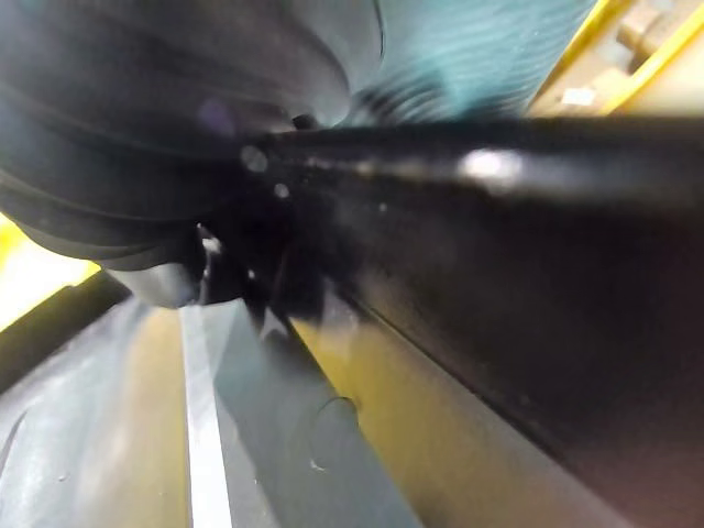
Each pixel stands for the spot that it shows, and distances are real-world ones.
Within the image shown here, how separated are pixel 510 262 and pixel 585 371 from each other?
0.036 feet

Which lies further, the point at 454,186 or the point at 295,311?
the point at 295,311

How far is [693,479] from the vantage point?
0.083 feet

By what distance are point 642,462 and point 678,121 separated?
0.027 metres

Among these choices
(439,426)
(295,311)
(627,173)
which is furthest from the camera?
(295,311)

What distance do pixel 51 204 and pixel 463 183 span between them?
0.076 metres

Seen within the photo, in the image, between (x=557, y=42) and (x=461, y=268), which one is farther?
(x=557, y=42)

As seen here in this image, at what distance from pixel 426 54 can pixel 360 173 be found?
0.122ft

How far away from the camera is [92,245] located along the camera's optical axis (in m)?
0.073

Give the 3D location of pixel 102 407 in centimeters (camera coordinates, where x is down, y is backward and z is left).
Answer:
(3.7, -9.6, 7.1)

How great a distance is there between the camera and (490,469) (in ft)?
0.168

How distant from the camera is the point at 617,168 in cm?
2.4

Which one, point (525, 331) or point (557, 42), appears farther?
point (557, 42)

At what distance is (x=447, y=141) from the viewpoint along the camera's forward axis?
0.033 meters

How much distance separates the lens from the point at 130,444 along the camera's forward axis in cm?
8.3

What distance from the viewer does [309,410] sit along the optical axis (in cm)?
6.4

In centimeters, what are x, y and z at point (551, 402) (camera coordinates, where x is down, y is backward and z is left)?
(1.2, -3.1, -1.9)

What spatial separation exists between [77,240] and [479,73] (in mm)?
95

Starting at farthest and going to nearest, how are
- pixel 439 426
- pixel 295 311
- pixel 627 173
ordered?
1. pixel 295 311
2. pixel 439 426
3. pixel 627 173

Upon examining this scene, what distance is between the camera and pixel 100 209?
0.061 metres

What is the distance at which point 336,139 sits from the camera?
4.2cm

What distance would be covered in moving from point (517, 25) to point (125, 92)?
6.9cm

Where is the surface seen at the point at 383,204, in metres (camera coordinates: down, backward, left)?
(-0.009, -0.041, -0.005)
